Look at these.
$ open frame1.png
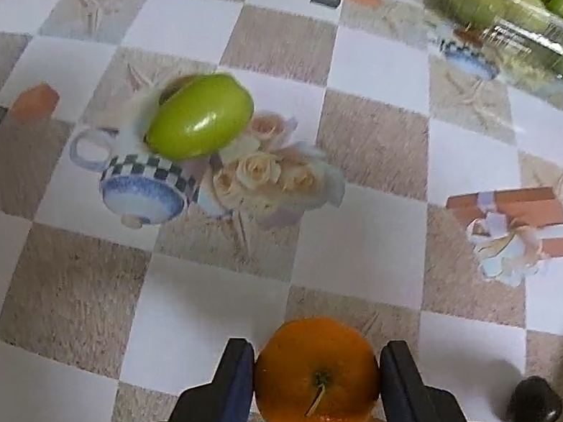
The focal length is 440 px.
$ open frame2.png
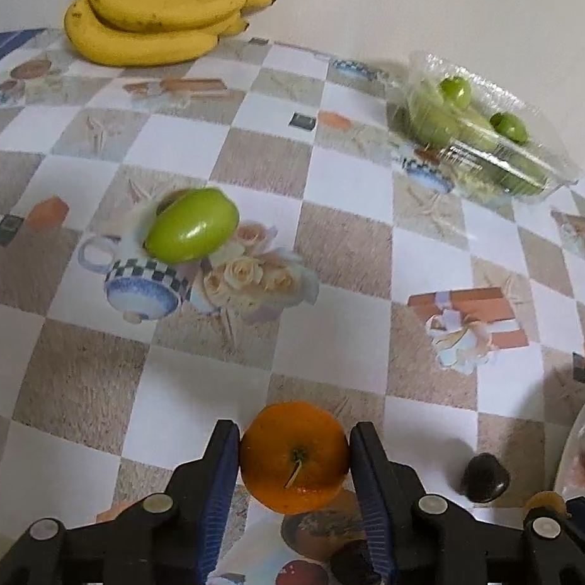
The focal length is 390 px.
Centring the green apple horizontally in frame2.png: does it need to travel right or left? left
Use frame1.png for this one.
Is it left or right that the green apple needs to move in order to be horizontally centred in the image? left
